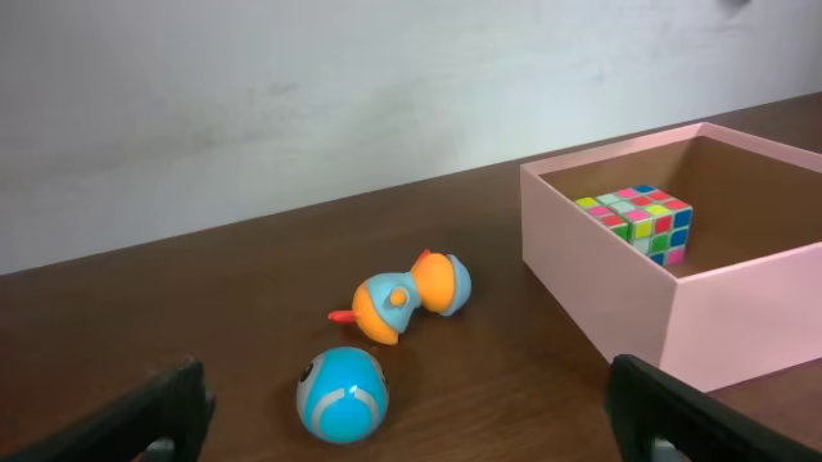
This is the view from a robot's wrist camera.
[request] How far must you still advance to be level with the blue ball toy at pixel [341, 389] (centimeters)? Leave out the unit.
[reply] 11.1
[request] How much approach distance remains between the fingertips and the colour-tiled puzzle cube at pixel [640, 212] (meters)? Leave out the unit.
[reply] 0.256
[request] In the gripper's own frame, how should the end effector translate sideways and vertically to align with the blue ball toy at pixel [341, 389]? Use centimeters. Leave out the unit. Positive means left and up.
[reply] (+4.1, -12.2)
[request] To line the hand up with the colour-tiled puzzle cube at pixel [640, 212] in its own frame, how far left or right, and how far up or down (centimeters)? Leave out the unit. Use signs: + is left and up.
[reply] (-19.6, -6.9)
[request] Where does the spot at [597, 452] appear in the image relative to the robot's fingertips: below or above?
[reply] below
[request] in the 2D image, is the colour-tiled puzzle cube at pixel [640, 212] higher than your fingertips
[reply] yes
